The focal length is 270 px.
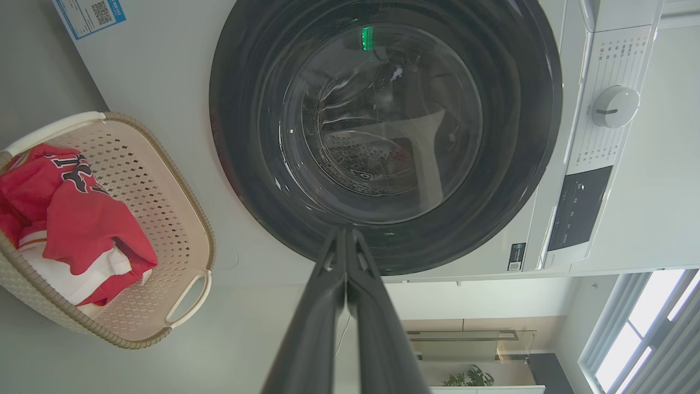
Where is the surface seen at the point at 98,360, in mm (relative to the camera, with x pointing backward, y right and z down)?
(-392, -394, 262)

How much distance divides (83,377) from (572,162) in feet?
2.527

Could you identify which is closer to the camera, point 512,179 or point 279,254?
point 512,179

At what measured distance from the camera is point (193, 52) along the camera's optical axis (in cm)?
34.5

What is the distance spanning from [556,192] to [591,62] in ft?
0.582

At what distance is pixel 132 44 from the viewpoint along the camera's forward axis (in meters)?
0.344

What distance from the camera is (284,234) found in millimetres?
426

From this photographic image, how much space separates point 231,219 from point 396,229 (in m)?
0.299

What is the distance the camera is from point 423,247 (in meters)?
0.385

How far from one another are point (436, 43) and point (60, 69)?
1.797 ft

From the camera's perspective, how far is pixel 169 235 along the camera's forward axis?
0.438 meters

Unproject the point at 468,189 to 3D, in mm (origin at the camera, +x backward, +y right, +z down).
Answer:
(-381, 168, -4)

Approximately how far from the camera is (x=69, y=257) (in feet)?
0.877

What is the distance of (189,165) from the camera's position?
435 millimetres

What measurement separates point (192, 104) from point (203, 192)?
0.511 ft

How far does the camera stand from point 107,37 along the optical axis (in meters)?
0.342

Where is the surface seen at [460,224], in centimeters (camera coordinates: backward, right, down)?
(-37.1, 15.3, 4.5)

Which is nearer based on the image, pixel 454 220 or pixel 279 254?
pixel 454 220

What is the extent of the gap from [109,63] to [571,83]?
0.610m

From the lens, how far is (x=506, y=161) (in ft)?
1.119
